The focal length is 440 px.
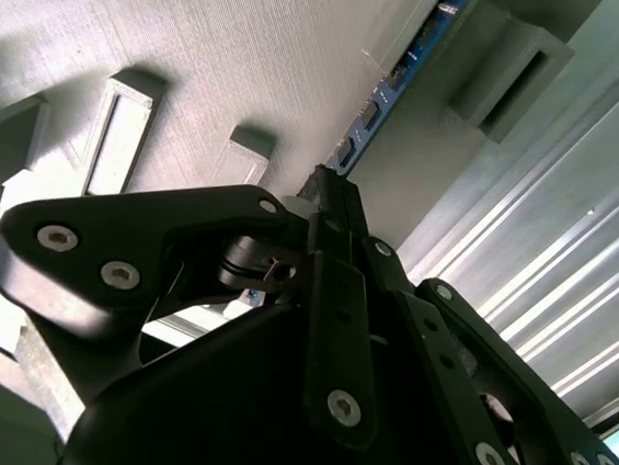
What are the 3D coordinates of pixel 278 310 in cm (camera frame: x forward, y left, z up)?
(8.9, 0.6, -1.6)

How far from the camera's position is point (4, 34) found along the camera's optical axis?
0.503 ft

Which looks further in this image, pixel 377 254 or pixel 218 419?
pixel 377 254

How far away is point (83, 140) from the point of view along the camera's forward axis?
175mm

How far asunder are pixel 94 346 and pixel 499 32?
0.509ft

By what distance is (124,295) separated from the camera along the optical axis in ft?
0.232

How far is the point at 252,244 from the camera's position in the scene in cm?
10.9

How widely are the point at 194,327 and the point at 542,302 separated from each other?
18.8 centimetres

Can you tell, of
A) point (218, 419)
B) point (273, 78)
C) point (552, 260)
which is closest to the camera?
point (218, 419)

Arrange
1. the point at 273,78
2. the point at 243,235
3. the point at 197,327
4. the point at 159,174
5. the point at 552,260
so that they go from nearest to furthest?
the point at 243,235
the point at 273,78
the point at 159,174
the point at 552,260
the point at 197,327

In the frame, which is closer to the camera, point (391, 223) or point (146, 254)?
point (146, 254)

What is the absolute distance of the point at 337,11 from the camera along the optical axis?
0.150 meters

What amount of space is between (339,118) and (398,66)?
3.5cm

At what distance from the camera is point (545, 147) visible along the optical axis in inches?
7.27

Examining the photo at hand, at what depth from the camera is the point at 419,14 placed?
0.130 metres

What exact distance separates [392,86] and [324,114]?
1.29 inches

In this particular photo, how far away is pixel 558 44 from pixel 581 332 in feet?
0.564

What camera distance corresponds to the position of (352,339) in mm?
82

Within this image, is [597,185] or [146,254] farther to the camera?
[597,185]

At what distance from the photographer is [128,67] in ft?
0.521

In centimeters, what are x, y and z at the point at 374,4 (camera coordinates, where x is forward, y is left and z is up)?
(14.9, -2.2, 7.9)

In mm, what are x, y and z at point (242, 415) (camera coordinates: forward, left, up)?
(65, 10, -27)

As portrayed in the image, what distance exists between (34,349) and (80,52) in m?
0.128
